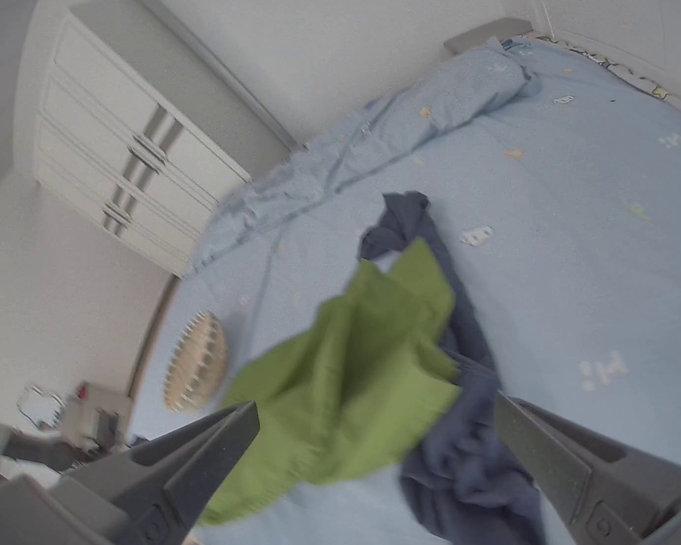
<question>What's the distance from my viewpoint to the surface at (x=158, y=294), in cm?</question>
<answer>Somewhere near 297.1 cm.</answer>
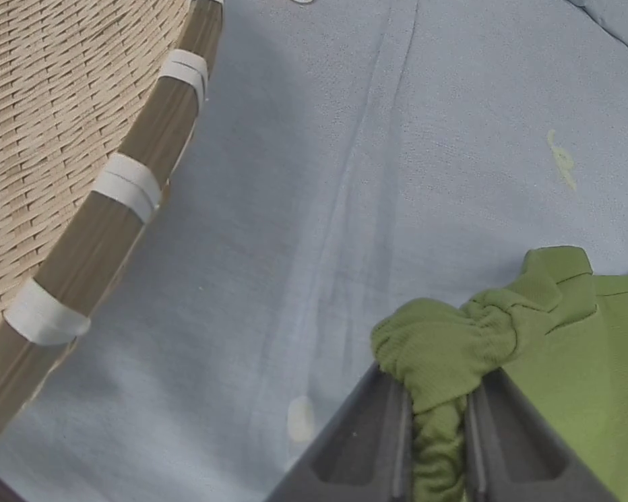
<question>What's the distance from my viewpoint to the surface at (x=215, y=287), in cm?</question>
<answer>Somewhere near 13.4 cm.</answer>
